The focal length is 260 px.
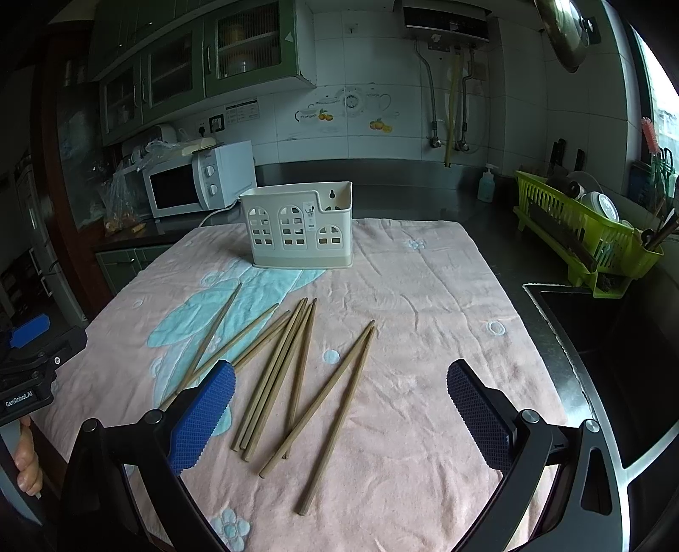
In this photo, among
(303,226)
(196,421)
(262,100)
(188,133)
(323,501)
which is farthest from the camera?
(188,133)

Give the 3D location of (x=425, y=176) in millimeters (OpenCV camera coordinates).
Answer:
(396, -513, 1068)

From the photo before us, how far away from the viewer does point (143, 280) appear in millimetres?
481

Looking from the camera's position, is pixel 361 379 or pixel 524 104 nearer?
pixel 361 379

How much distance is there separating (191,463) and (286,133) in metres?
1.264

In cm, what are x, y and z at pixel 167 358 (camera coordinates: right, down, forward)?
(-24.0, 9.8, 30.2)

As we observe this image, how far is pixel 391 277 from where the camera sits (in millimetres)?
437

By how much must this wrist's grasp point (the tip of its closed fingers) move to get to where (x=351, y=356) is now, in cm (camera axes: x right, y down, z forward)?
(1.4, 4.2, 16.8)

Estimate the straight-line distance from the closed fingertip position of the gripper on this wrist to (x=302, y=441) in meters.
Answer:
0.144

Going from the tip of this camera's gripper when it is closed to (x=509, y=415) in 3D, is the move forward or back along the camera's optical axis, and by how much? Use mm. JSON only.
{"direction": "back", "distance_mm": 66}

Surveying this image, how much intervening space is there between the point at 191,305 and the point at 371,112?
1050 mm

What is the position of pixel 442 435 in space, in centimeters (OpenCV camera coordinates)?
(10.0, 14.1, 20.8)

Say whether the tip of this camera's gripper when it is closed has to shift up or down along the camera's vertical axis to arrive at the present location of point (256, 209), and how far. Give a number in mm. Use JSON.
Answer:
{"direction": "up", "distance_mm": 175}

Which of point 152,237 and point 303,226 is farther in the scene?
point 152,237

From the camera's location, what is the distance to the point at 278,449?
199 millimetres

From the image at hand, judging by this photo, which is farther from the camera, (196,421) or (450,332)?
(450,332)

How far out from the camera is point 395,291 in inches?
15.85

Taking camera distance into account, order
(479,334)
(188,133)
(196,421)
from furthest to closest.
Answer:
(188,133) → (479,334) → (196,421)

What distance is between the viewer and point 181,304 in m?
0.403

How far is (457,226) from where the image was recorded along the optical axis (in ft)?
2.029

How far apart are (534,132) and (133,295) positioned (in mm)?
1458

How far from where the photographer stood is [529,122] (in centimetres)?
69.9

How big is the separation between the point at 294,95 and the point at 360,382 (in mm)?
1193

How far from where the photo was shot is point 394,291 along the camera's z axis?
1.329 feet

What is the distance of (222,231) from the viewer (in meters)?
0.679

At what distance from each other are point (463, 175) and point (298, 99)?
2.716 feet

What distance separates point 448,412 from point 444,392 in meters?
0.025
